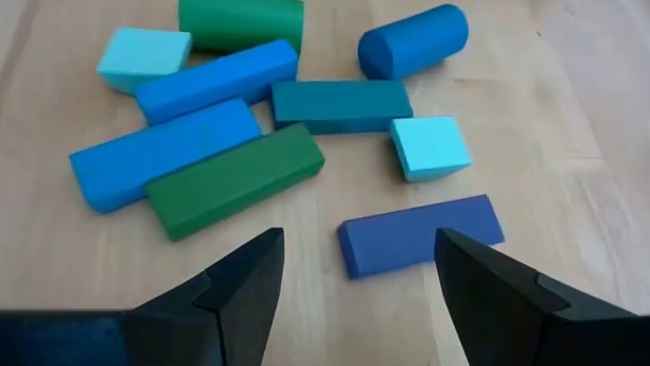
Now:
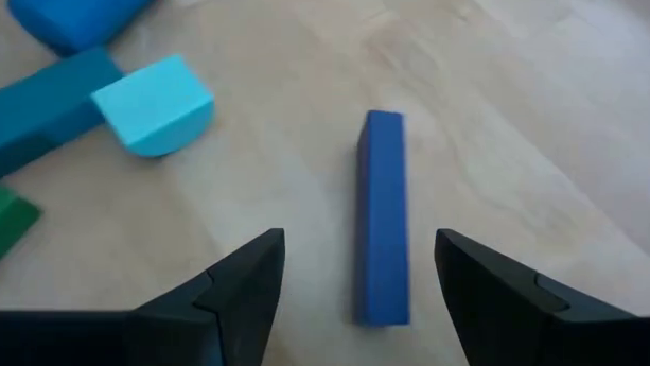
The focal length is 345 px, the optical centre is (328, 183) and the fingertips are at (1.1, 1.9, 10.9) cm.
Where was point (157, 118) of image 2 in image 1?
[431, 160]
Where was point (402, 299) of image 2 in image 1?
out of view
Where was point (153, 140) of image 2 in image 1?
[421, 173]
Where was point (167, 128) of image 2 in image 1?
[433, 170]
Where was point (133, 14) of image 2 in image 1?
[425, 68]
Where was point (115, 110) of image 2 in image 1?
[406, 139]
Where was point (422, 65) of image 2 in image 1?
[614, 218]
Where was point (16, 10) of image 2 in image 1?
[368, 36]
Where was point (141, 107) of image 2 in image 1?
[423, 146]
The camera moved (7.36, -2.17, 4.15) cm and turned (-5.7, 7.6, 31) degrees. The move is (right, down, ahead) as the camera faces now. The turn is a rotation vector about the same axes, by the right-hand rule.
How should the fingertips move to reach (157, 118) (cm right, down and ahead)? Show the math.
In image 1: (431, 160)
Lens distortion: small
With the camera's turn undone = (431, 160) rotated by (5.7, -7.6, -31) degrees = (351, 90)
Parallax in x = 351 - 157 = 194 px
Pixels from centre = 351 - 328 = 23 px
Depth = (focal length * move right - pixels from centre * move ahead) / parallax = (345 * 7.36 - 23 * 4.15) / 194 = (2539.2 - 95.45) / 194 = 2443.75 / 194 = 12.6 cm
Right of the camera = (x - centre x) * depth / focal length = (157 - 328) * 12.6 / 345 = -6.2 cm
Down from the camera = (y - centre y) * depth / focal length = (118 - 183) * 12.6 / 345 = -2.4 cm
Offset = (right, down, depth) - fingertips = (-6.2, -2.4, 12.6) - (1.1, 1.9, 10.9) = (-7.3, -4.3, 1.7) cm
If I closed now, would that point be between the fingertips? no
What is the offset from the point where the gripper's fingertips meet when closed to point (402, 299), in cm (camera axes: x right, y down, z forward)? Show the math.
In image 1: out of view, so can't triangulate
Estimated depth: about 10.5 cm
Right of the camera = (x - centre x) * depth / focal length = (402 - 328) * 10.5 / 345 = 2.3 cm
Down from the camera = (y - centre y) * depth / focal length = (299 - 183) * 10.5 / 345 = 3.5 cm
Offset = (right, down, depth) - fingertips = (2.3, 3.5, 10.5) - (1.1, 1.9, 10.9) = (1.2, 1.6, -0.4) cm
If I closed now, would that point be between the fingertips? maybe
